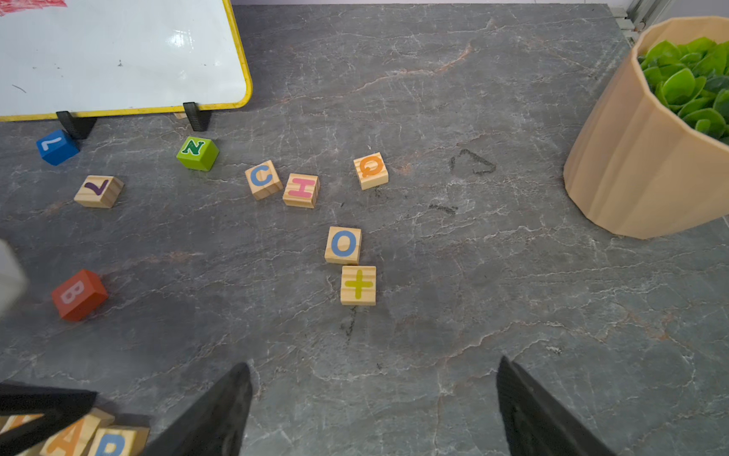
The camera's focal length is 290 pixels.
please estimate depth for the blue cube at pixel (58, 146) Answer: The camera is 13.1 in from the blue cube at pixel (58, 146).
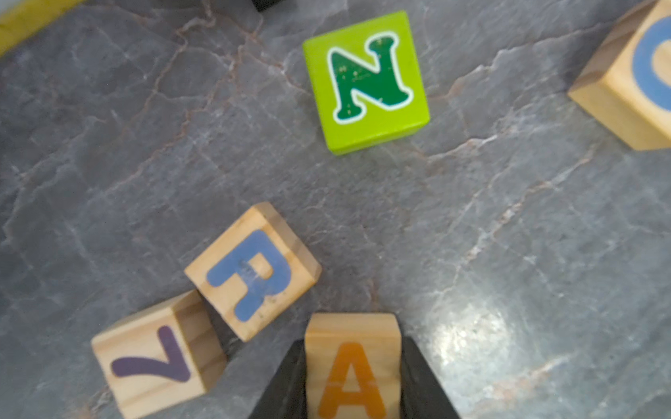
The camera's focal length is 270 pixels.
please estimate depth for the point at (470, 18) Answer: The camera is 3.3 in from the point at (470, 18).
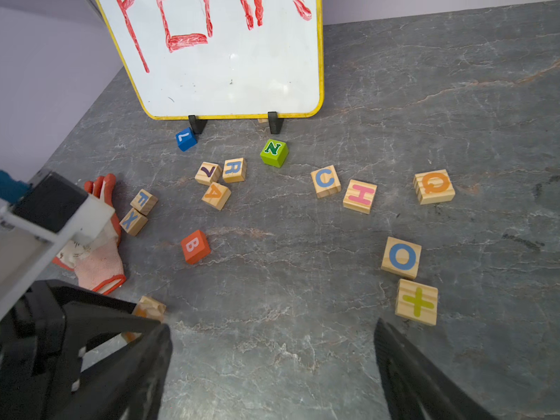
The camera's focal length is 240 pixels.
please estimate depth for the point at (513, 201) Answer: The camera is 9.5 in from the point at (513, 201).
